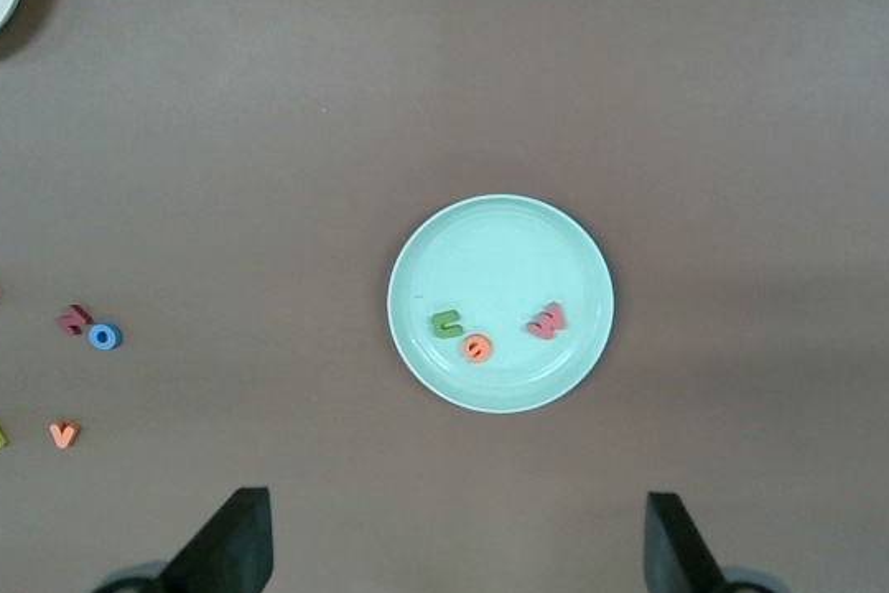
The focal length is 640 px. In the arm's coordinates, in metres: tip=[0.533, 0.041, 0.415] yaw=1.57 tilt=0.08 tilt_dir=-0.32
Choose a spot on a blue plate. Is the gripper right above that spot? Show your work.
Blue plate: at (496, 256)
Where the gripper would land: (500, 254)
Offset right in the image ≈ -0.004 m
Offset up in the image ≈ -0.002 m
Image right, in the arm's axes = (cos(yaw), sin(yaw)) = (cos(1.57), sin(1.57)) = (0.001, 1.000)
Image up, in the arm's axes = (-sin(yaw), cos(yaw)) = (-1.000, 0.001)
Move = offset right * image right + offset up * image up = -0.004 * (0.001, 1.000) + (-0.002) * (-1.000, 0.001) = (0.002, -0.004) m
Target = tip + move = (0.533, 0.041) + (0.002, -0.004) = (0.535, 0.037) m
Distance to move = sqrt(0.002^2 + (-0.004)^2) = 0.004 m
Lined up (within 0.02 m)? 0.004 < 0.02, so yes
